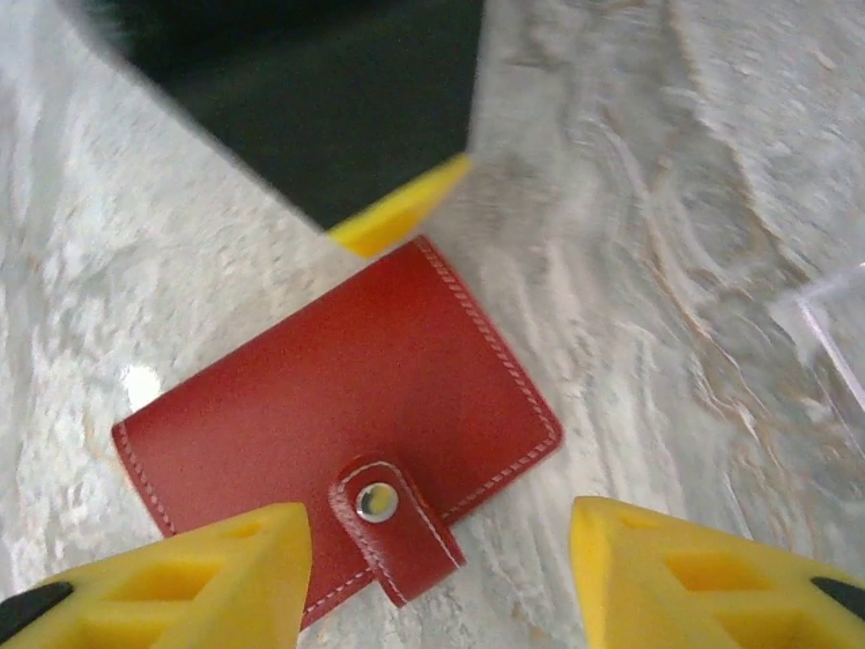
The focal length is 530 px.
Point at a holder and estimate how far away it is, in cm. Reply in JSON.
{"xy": [338, 392], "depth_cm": 14.4}
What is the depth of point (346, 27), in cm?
8.2
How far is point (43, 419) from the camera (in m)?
0.161
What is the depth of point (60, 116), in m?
0.186
